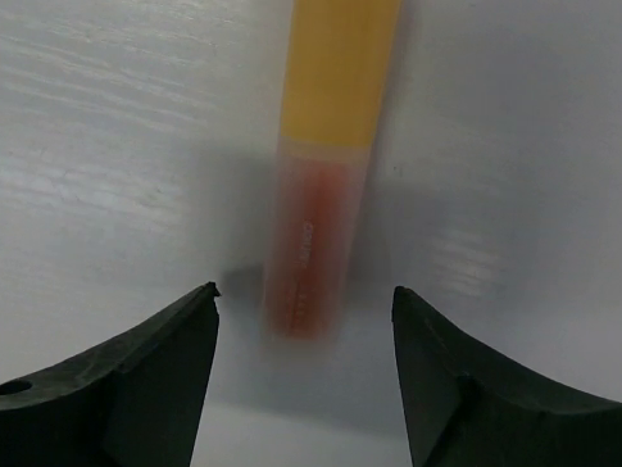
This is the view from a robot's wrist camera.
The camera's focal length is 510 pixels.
**Question:** How far into the scene is the orange stick at [331, 123], counting from the camera? I need it in meters. Return JSON.
**Answer:** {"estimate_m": 0.121}

**Question:** what depth is the spot at pixel [81, 51] at
I need it in meters. Return JSON.
**Answer:** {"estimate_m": 0.128}

**Question:** Compute the norm of the vector from the spot at pixel [39, 211] to the orange stick at [331, 123]. I need it in meters. Return JSON.
**Answer:** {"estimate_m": 0.090}

**Question:** How far off is the spot at pixel [425, 130] from whoever took this picture? I need it in meters. Return JSON.
**Answer:** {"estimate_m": 0.137}

